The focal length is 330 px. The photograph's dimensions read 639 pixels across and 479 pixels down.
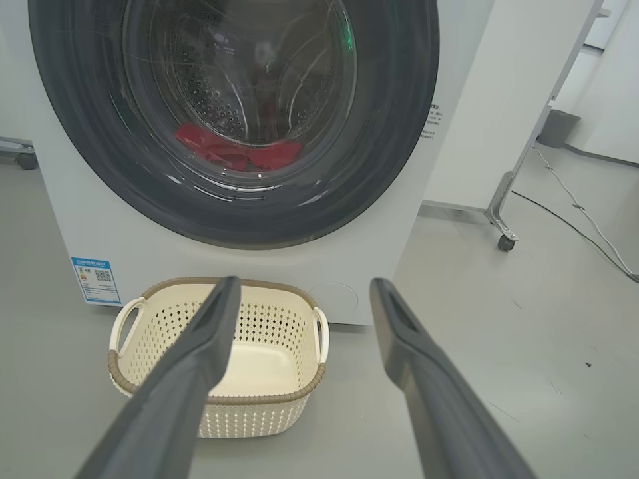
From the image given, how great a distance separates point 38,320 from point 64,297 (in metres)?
0.056

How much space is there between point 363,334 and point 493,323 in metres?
0.314

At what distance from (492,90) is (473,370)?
2.320 ft

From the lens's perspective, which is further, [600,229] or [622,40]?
[622,40]

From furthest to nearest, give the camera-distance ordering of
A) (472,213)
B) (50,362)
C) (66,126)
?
(472,213)
(50,362)
(66,126)

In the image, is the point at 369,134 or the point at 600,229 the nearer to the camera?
the point at 369,134

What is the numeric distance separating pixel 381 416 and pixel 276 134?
46.1cm

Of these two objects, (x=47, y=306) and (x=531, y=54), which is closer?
(x=47, y=306)

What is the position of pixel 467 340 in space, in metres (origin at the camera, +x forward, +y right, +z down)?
(0.662, 0.306, 0.209)

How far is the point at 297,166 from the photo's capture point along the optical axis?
0.433 m

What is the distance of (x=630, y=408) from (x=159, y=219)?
91.0 cm

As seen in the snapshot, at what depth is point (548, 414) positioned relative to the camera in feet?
1.817

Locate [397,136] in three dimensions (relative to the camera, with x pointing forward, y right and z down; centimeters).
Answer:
(38.4, 9.1, -11.9)

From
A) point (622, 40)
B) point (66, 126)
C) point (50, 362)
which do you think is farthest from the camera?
point (622, 40)

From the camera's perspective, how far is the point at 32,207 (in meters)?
0.691

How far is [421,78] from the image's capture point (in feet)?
1.155

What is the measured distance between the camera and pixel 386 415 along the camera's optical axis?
20.34 inches

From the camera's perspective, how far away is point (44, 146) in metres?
0.359

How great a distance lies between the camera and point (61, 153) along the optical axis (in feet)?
1.203

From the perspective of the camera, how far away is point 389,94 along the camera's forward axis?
14.38 inches

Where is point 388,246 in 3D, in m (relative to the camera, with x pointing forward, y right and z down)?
(0.505, 0.107, 0.011)

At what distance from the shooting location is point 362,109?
0.392 meters

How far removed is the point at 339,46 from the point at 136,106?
0.776 ft
